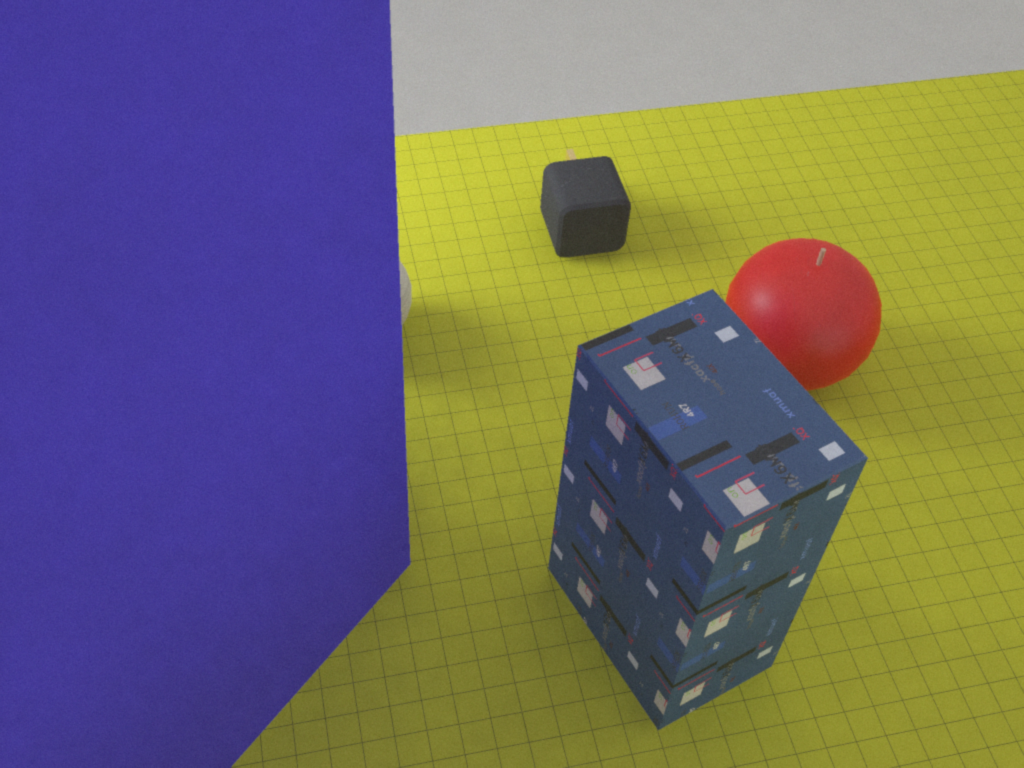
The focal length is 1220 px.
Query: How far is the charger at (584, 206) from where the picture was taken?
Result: ~687 mm
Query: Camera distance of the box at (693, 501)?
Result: ~421 mm
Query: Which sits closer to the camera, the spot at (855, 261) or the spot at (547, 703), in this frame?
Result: the spot at (547, 703)
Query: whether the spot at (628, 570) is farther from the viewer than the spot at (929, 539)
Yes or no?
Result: no
